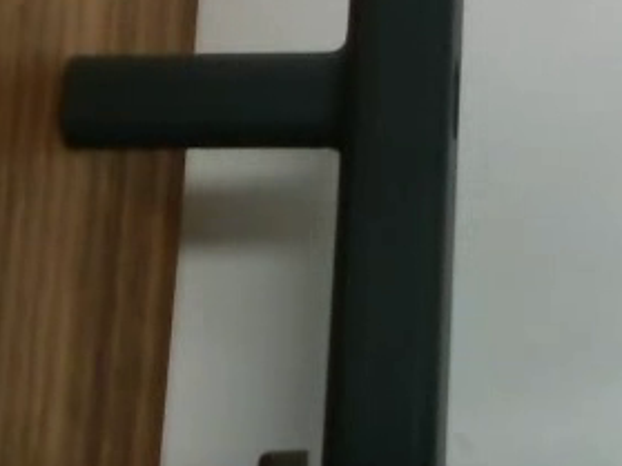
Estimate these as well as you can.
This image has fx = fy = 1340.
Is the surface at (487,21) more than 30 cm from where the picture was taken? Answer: no
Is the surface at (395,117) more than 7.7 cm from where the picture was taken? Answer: yes
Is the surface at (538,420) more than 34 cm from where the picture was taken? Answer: no
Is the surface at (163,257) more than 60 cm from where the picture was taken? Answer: no
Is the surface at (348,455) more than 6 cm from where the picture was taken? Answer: yes
